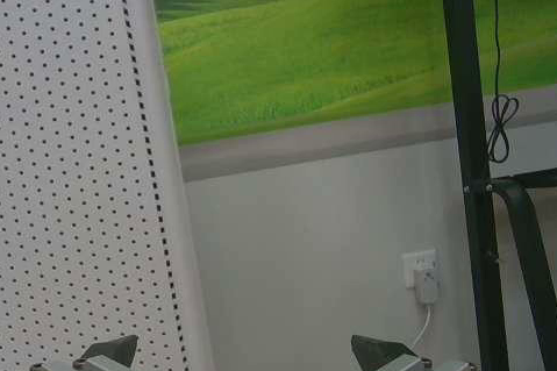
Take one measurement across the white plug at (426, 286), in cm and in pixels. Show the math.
Actual span: about 8.4 cm
Opposite edges: (426, 269), (426, 304)
Apparent span = 304 - 269 = 35 px
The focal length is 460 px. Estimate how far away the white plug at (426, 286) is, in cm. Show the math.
Distance from the camera = focal length * actual span / apparent span = 460 * 8.4 / 35 = 110.4 cm
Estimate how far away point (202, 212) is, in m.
1.094
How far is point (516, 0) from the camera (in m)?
1.057
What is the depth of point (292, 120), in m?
1.075
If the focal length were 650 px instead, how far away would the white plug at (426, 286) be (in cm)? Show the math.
Distance from the camera = focal length * actual span / apparent span = 650 * 8.4 / 35 = 156.0 cm
